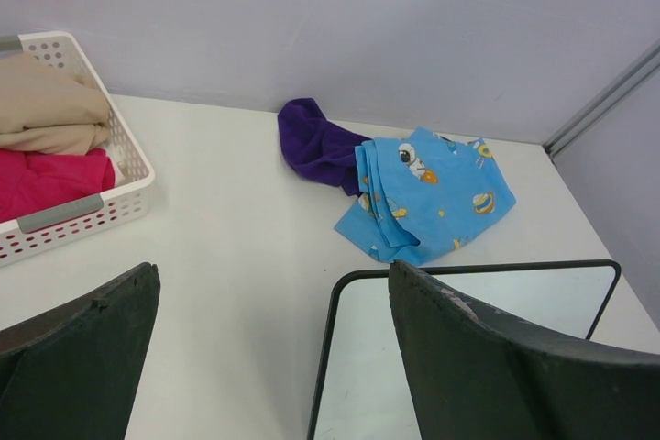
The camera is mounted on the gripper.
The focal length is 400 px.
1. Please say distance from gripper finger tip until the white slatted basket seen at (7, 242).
The fingertips are 366 millimeters from the white slatted basket seen at (7, 242).
